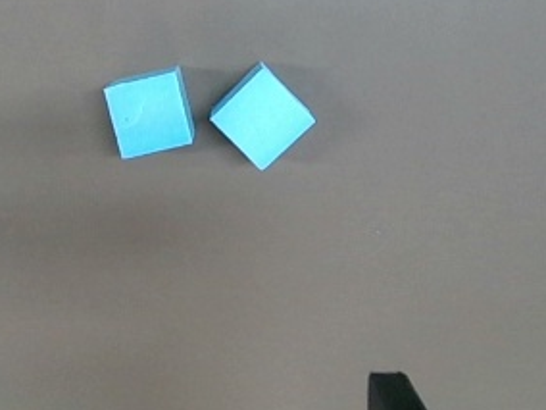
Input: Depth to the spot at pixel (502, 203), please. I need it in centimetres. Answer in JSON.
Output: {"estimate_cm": 68.1}
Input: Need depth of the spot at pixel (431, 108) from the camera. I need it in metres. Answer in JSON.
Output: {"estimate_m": 0.654}
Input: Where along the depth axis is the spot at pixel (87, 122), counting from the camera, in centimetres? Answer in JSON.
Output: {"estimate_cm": 64.6}
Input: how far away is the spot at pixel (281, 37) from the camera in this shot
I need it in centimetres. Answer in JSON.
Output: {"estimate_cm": 63.2}
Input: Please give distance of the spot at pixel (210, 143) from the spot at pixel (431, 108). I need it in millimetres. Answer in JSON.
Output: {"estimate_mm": 194}
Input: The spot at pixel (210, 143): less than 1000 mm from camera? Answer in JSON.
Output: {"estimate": true}
